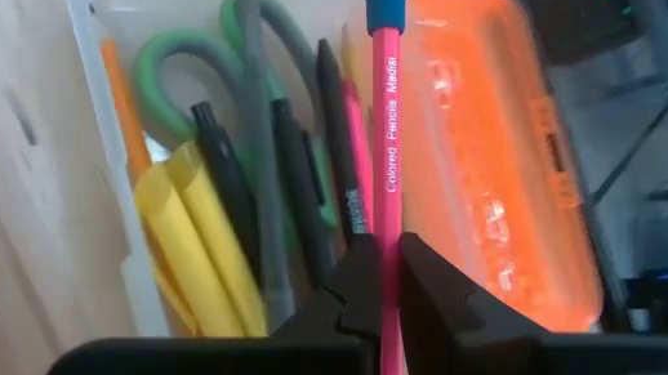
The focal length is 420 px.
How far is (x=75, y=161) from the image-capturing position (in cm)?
13.1

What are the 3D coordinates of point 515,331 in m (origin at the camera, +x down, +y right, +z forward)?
(0.021, 0.026, 0.060)

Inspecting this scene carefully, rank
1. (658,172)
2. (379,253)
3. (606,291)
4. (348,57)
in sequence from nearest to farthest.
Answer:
1. (379,253)
2. (348,57)
3. (606,291)
4. (658,172)

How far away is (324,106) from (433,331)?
121 mm

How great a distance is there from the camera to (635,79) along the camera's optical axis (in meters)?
2.616

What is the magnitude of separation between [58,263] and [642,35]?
281.7 cm

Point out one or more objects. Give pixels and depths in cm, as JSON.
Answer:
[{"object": "pink pencil", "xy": [384, 99], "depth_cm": 9.6}]

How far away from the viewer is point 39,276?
0.396 feet

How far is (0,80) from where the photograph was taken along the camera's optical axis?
0.123 metres

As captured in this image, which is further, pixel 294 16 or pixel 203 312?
pixel 294 16

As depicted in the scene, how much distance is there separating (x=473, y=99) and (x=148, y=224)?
0.202 m

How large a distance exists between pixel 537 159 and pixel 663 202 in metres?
3.444

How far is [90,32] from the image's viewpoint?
0.140 meters

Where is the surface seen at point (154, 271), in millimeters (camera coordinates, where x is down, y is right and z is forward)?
(26, -57, 134)

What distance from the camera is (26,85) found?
0.414 feet

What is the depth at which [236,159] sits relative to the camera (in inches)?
5.59

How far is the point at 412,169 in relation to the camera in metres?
0.193

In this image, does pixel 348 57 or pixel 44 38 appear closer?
pixel 44 38
